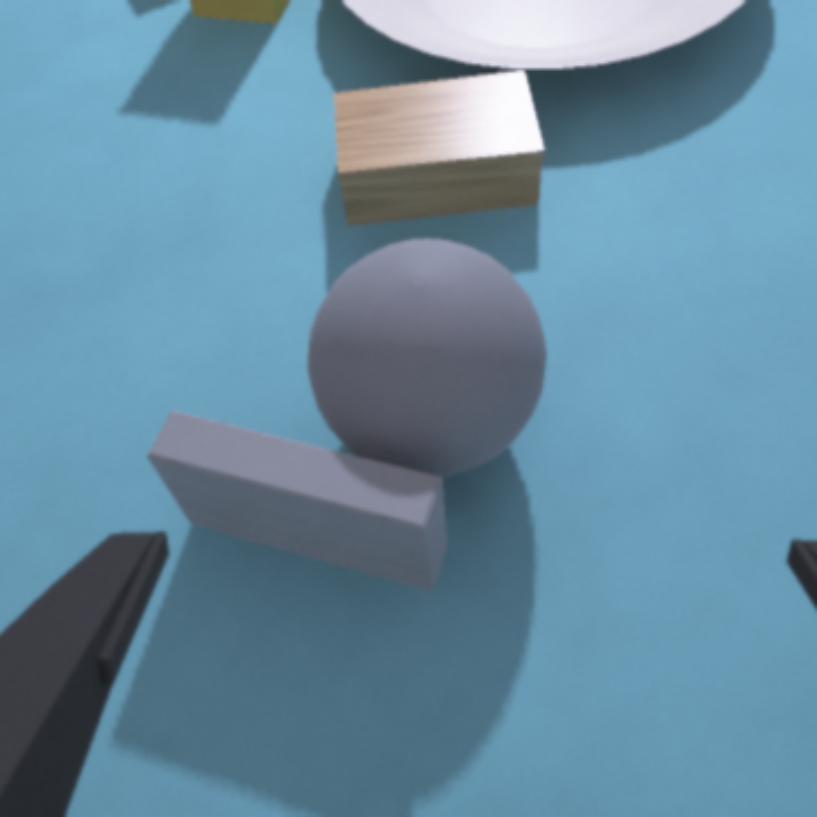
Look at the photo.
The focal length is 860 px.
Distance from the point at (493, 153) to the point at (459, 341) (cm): 11.4
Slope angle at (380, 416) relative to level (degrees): 64
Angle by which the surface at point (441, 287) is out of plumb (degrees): 81
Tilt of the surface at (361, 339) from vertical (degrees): 54
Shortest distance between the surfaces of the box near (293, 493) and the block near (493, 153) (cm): 11.2
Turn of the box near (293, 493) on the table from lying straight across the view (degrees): 18
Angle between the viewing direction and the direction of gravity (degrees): 33
